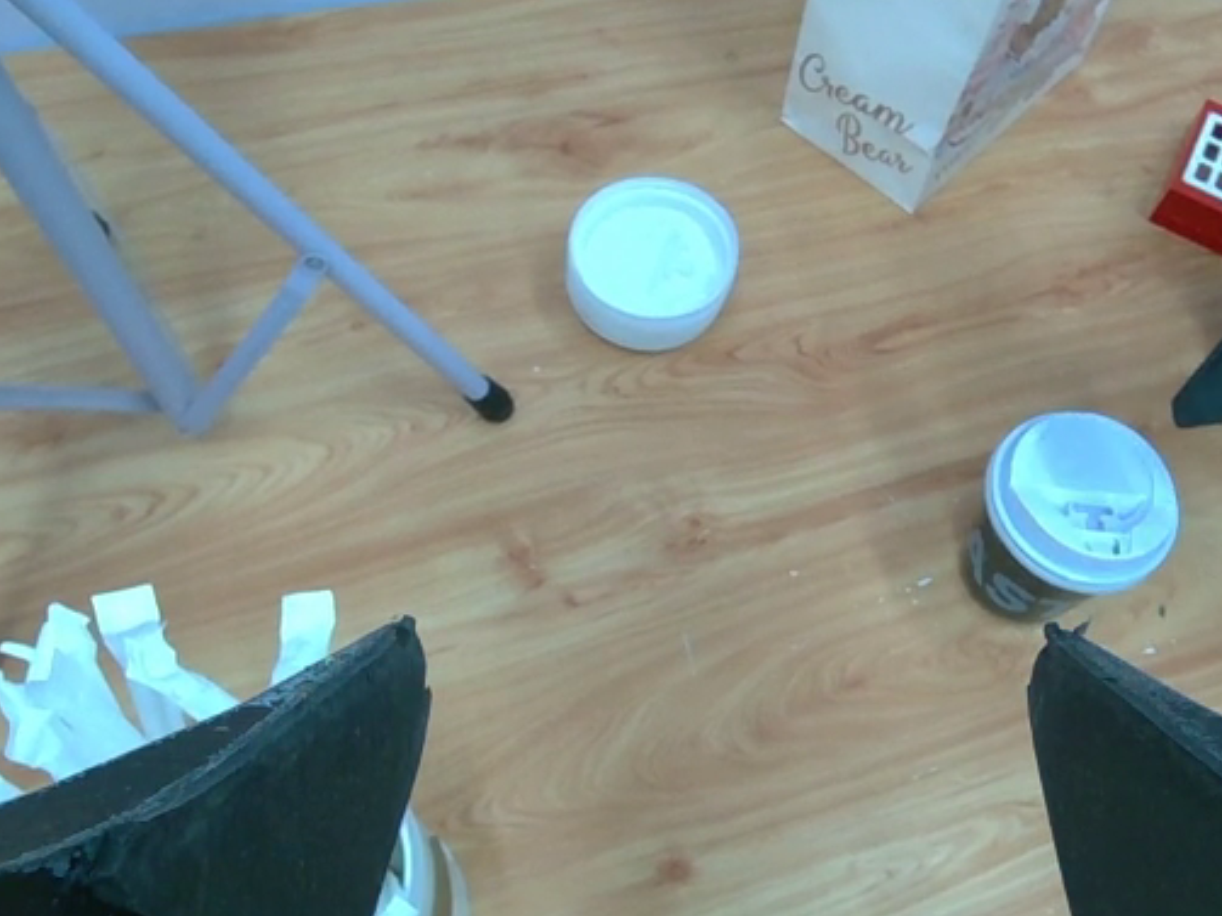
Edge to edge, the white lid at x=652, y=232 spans 9 centimetres.
